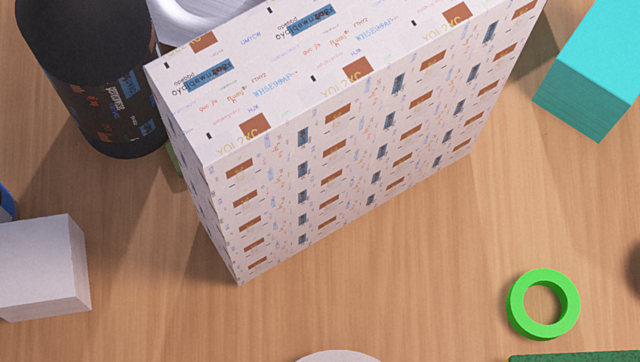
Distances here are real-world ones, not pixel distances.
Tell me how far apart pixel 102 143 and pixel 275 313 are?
17.5cm

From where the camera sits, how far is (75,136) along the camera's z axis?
803mm

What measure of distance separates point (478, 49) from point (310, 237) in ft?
0.781

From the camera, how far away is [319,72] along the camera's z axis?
50.2 centimetres

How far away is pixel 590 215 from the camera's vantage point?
793 mm

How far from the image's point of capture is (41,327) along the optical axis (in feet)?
2.502

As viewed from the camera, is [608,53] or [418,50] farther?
[608,53]

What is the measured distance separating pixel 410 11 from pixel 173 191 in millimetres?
331

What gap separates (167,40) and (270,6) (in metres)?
0.284

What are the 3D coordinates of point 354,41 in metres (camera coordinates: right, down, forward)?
(0.016, -0.066, 0.507)

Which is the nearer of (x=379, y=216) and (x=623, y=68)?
(x=623, y=68)

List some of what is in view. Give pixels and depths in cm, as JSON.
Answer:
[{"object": "block", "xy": [42, 268], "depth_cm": 71.6}]

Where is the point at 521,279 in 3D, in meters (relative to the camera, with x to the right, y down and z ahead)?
(0.143, 0.070, 0.759)

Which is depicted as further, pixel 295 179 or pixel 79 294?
pixel 79 294

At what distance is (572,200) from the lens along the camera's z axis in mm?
796

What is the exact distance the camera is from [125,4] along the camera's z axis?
614 mm

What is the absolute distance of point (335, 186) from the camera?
66.3 cm

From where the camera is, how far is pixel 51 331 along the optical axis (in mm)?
762
